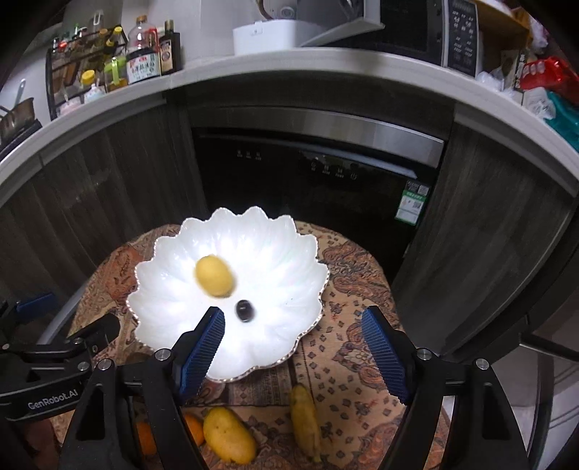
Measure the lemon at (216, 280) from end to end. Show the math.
Actual span ≈ 6.9 cm
Opposite edges: (201, 257), (227, 296)
Apparent span = √((227 − 201)² + (296 − 257)²) = 47 px
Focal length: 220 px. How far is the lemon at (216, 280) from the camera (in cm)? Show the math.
Depth = focal length × actual span ÷ apparent span = 220 × 6.9 ÷ 47 = 32.3 cm
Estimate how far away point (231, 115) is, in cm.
42.4
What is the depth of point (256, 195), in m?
0.554
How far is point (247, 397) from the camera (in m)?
0.227
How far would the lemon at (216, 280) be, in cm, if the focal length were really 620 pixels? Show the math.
Depth = focal length × actual span ÷ apparent span = 620 × 6.9 ÷ 47 = 91.0 cm
